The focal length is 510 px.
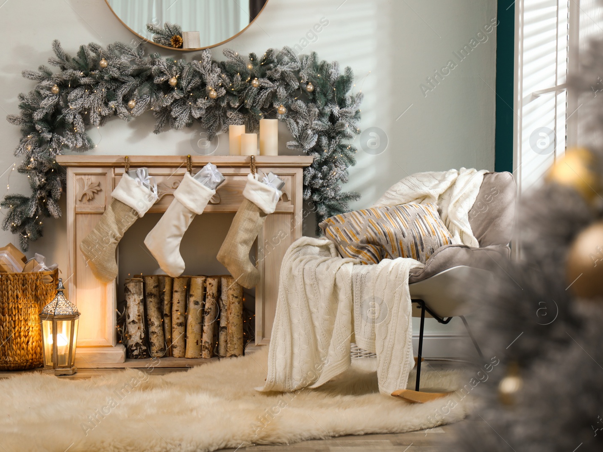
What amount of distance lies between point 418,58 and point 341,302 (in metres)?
1.72

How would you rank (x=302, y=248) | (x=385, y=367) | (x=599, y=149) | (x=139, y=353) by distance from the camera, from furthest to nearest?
(x=139, y=353) > (x=302, y=248) > (x=385, y=367) > (x=599, y=149)

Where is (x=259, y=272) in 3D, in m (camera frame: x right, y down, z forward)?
(-0.21, 0.22, 2.48)

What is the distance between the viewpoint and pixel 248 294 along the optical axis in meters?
2.76

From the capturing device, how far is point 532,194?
36 cm

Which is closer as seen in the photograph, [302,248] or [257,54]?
[302,248]

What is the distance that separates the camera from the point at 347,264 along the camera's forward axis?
72.0 inches

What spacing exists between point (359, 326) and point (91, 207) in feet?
4.67

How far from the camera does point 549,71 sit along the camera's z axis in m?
2.48

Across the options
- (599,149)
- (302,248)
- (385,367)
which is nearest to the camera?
(599,149)

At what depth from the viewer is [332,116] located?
270 centimetres

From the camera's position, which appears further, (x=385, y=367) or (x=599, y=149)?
(x=385, y=367)

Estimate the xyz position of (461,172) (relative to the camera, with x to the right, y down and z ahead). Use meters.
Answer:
(0.73, -0.25, 2.36)

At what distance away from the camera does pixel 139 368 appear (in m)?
2.38

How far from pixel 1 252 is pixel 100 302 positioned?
50cm

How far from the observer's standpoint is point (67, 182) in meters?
2.45

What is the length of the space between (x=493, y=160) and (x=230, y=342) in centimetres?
178

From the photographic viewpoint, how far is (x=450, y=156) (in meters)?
2.92

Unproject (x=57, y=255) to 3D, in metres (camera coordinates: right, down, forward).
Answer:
(-1.31, 0.16, 2.71)

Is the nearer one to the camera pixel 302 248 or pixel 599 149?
pixel 599 149

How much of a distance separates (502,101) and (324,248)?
1.43m

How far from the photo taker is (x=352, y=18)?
2.86 m

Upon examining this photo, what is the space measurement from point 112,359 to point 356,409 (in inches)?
50.7
